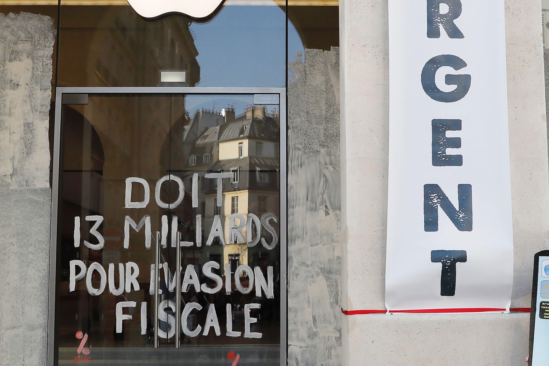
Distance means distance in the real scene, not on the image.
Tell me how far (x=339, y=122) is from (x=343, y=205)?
9.08 feet

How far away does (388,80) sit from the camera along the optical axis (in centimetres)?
566

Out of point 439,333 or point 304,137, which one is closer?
point 439,333

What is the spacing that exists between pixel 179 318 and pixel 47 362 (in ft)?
4.47

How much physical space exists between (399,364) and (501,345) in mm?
660

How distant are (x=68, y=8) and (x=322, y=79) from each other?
2.73 metres

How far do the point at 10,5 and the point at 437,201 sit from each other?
216 inches

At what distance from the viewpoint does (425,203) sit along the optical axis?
5528mm

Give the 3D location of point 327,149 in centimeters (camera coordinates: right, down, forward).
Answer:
(54, -34, 884)

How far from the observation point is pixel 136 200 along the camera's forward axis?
8839mm

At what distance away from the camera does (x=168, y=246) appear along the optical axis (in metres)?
8.80

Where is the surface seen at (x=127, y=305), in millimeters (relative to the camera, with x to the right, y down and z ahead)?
(-1468, 1224, 8777)

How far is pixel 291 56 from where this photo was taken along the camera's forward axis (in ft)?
29.3

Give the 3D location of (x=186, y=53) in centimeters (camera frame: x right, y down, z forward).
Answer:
(-91, -134, 894)

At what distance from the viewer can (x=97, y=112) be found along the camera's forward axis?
29.3 feet

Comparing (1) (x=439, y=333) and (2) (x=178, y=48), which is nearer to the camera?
(1) (x=439, y=333)

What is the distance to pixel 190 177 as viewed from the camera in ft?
29.0

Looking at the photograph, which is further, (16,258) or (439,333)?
(16,258)

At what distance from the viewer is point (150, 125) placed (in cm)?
890

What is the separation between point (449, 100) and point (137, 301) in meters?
4.40

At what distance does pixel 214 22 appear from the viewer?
8.96m
